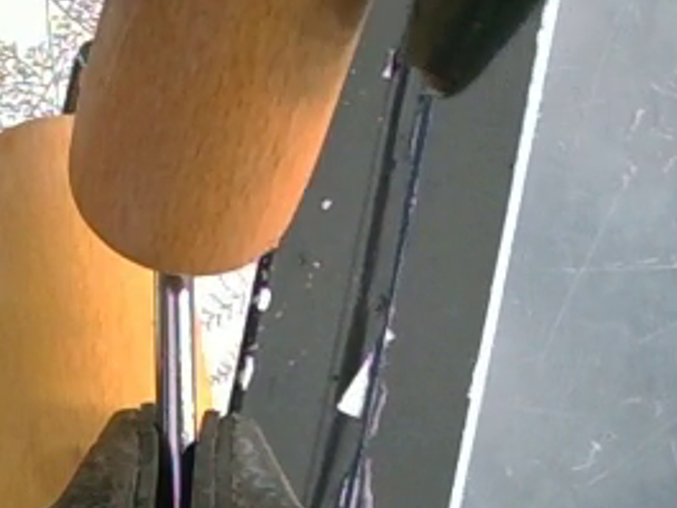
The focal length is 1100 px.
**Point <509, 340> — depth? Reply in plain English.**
The distance from the camera to point <509, 340> is 47.1 cm.

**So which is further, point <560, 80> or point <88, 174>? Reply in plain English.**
Between point <560, 80> and point <88, 174>, the one lying at greater depth is point <560, 80>.

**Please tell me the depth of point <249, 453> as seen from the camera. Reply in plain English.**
The distance from the camera to point <249, 453> comes out to 12.0 cm.

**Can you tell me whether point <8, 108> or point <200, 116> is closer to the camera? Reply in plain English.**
Weighing point <8, 108> against point <200, 116> for camera distance, the nearer is point <200, 116>.

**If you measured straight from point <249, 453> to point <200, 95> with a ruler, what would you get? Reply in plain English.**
The distance of point <249, 453> from point <200, 95> is about 3.9 cm.

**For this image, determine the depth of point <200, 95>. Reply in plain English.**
The distance from the camera to point <200, 95> is 10.8 cm.

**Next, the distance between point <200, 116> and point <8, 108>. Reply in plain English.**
The straight-line distance between point <200, 116> and point <8, 108> is 21.1 cm.

